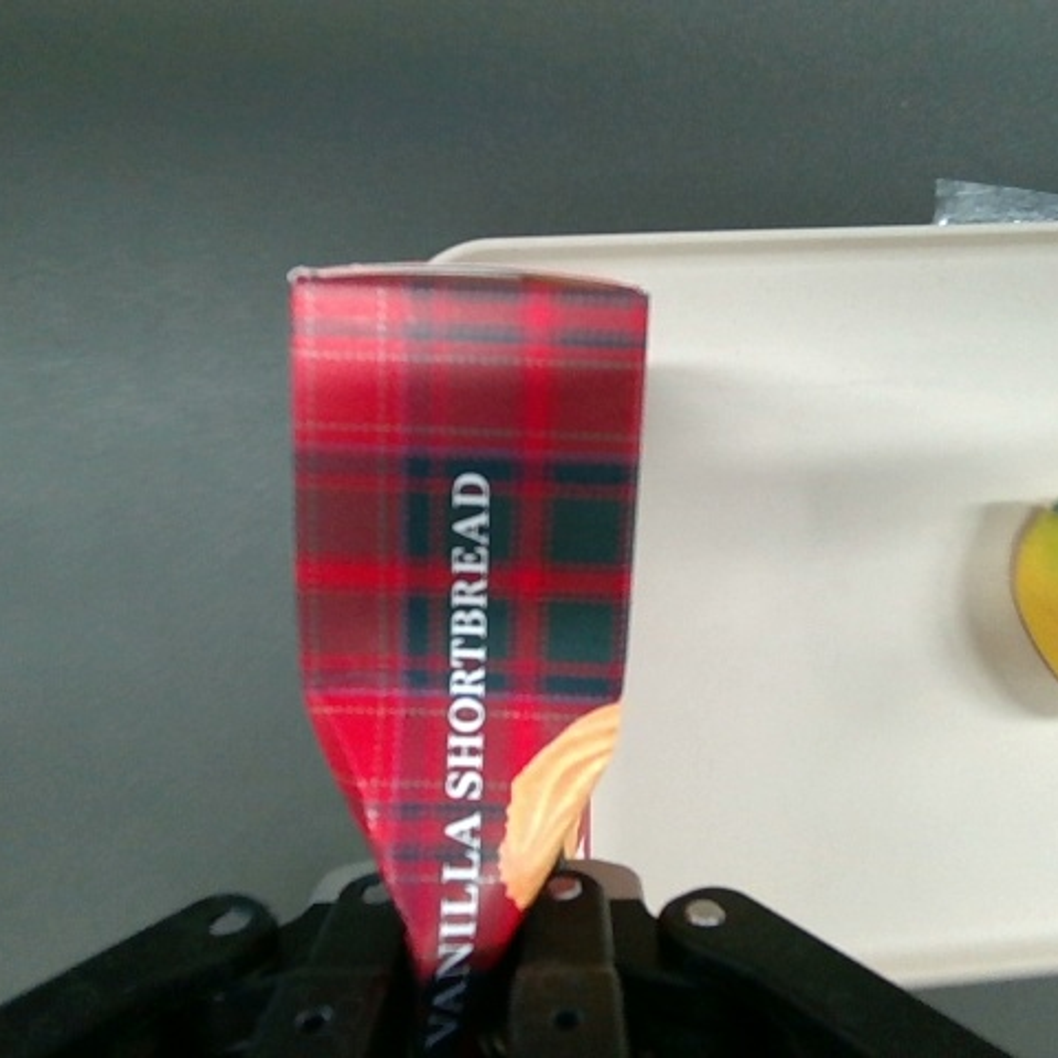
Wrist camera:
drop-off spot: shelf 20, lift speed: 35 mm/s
Q1. Please report the distance between the lens and the carton @ [490, 937]. Report lengths in millimetres. Return JSON.
A1. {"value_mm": 105}

Q2. Roughly how long would you say the carton @ [490, 937] is? Report lengths in millimetres. Return JSON.
A2. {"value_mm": 82}

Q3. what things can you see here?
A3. a shortbread box, a cream tray, part of a yellow rounded object, a bit of shiny clear plastic and black gripper jaws

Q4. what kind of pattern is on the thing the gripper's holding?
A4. it has a tartan plaid pattern.

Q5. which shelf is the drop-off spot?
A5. the drop-off spot is shelf 20.

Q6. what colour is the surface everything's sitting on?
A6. it's a dull grey.

